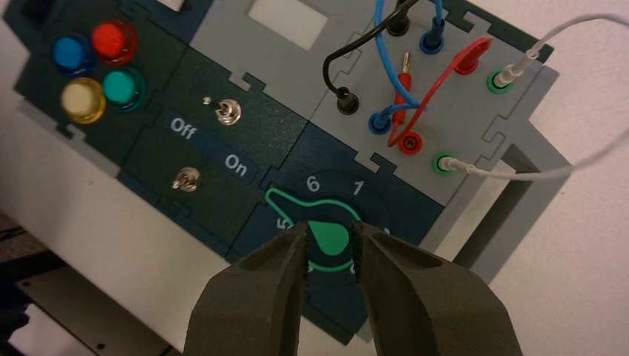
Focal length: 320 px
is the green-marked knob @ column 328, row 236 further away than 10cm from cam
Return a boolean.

true

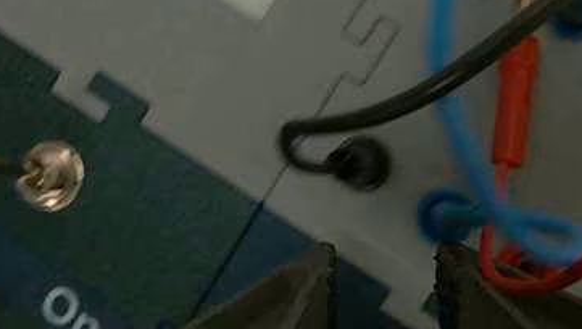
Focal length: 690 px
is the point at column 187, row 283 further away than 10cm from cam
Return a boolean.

true

